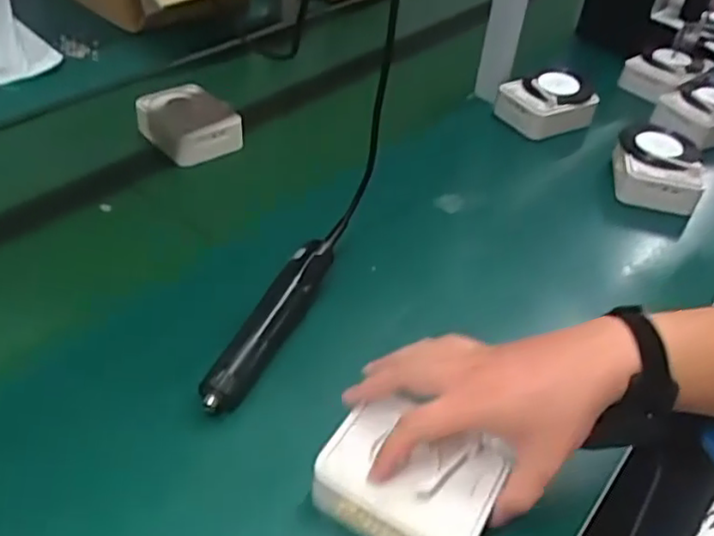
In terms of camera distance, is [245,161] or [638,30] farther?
[638,30]

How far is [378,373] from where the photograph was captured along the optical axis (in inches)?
20.53

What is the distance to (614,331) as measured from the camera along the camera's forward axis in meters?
0.463

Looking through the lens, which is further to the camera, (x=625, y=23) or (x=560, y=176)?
(x=625, y=23)

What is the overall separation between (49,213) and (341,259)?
342 millimetres

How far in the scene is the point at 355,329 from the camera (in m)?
0.694

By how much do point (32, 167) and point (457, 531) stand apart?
31.99 inches

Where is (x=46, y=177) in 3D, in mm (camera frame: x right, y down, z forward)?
(-466, -136, 994)

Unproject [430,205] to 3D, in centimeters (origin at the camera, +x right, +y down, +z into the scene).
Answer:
(8.6, -7.3, 77.8)

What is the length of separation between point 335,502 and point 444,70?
0.989 meters

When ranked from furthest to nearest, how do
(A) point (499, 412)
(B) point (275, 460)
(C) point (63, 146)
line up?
(C) point (63, 146) > (B) point (275, 460) > (A) point (499, 412)

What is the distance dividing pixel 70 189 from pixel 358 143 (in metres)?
0.432

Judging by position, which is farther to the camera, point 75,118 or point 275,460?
point 75,118

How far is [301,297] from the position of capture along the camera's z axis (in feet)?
2.049

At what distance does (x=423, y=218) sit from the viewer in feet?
2.495

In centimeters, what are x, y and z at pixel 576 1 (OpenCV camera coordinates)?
(46.9, -57.0, 141.6)

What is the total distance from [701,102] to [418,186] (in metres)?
0.494

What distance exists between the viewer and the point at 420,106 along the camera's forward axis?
125.6cm

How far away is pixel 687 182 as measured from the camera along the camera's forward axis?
802 mm

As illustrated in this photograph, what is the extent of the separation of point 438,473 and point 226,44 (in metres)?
0.863

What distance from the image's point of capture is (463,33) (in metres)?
1.281

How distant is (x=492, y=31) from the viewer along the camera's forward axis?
95.1 centimetres

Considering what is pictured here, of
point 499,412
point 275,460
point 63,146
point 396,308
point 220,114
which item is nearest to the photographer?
point 499,412
